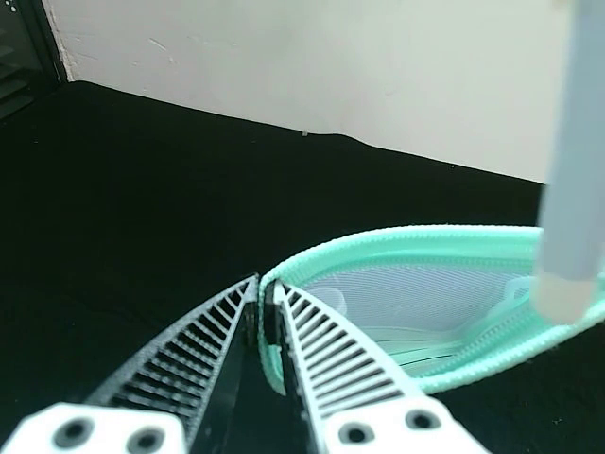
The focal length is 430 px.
- camera depth of point (406, 303): 18.1 cm
- point (233, 43) z distance from camera: 60.0 cm
- point (520, 438) depth: 32.3 cm
- point (0, 185) vs point (259, 98) closest: Point (0, 185)
- Distance (point (265, 203), point (233, 43)): 25.2 cm
